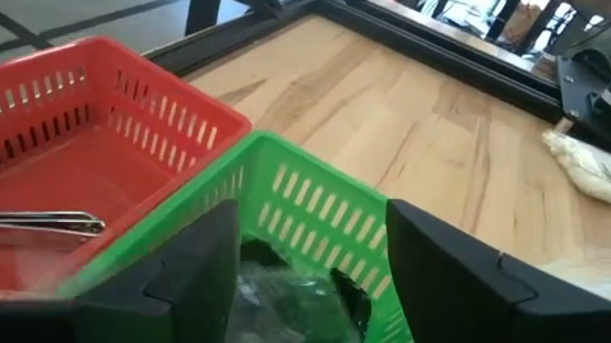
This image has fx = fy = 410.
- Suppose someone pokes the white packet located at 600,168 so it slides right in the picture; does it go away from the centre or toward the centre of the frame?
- Away from the centre.
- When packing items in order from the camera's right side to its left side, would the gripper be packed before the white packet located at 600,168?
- No.
